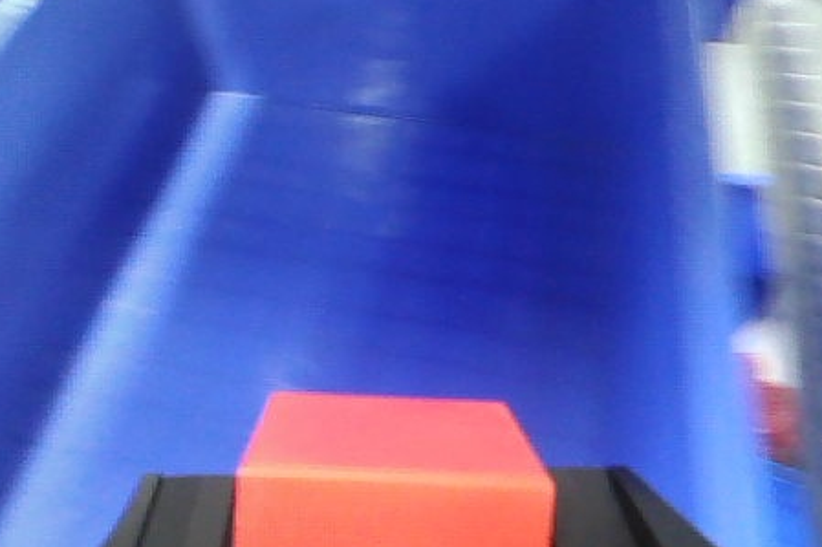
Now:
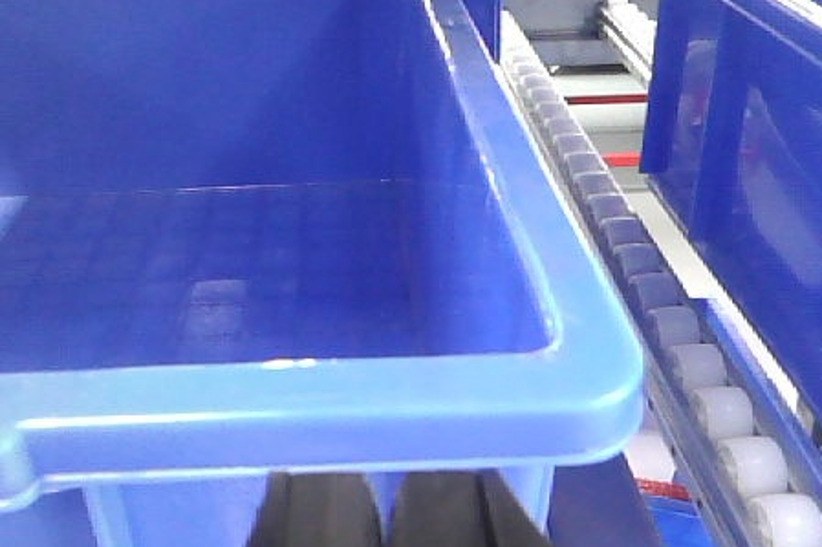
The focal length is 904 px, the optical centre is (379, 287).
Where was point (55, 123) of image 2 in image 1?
[296, 41]
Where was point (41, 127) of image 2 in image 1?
[282, 42]
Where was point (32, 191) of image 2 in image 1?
[270, 92]
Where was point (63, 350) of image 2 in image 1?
[289, 303]
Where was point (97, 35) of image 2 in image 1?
out of view
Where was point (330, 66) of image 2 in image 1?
[572, 28]
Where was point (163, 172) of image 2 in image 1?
[388, 98]
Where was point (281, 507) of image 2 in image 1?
on the gripper
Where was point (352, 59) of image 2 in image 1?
[596, 26]
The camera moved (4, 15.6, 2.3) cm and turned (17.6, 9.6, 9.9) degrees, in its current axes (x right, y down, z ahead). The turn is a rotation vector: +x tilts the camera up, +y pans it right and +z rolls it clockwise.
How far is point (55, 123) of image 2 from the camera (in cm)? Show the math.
Match in image 1: (296, 41)
Lens distortion: small
With the camera's turn undone = (296, 41) rotated by (-17.6, -9.6, -9.9) degrees = (127, 352)
Parallax in y = 352 - 123 = 229 px
Pixels from centre = 352 - 287 = 65 px
Depth = (focal length * move down - pixels from centre * move ahead) / parallax = (904 * 15.6 - 65 * 2.3) / 229 = (14102.4 - 149.5) / 229 = 13952.9 / 229 = 60.9 cm
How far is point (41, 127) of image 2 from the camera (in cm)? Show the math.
Match in image 1: (282, 42)
Lens distortion: small
With the camera's turn undone = (282, 42) rotated by (-17.6, -9.6, -9.9) degrees = (112, 355)
Parallax in y = 355 - 127 = 228 px
Pixels from centre = 355 - 287 = 68 px
Depth = (focal length * move down - pixels from centre * move ahead) / parallax = (904 * 15.6 - 68 * 2.3) / 228 = (14102.4 - 156.4) / 228 = 13946 / 228 = 61.2 cm
